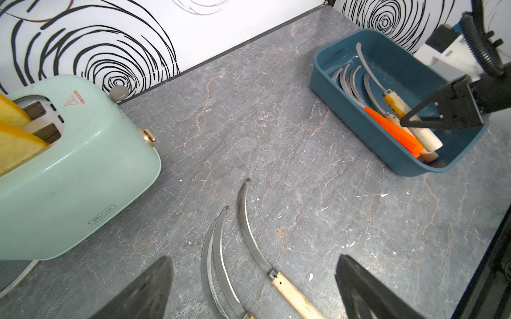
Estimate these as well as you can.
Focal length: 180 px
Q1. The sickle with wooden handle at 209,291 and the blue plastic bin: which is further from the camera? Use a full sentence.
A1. Of the two, the sickle with wooden handle at 209,291 and the blue plastic bin, the farther is the blue plastic bin.

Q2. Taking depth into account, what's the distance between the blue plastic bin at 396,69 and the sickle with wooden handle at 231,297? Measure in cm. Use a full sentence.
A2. The sickle with wooden handle at 231,297 lies at a distance from the blue plastic bin at 396,69 of about 63.0 centimetres.

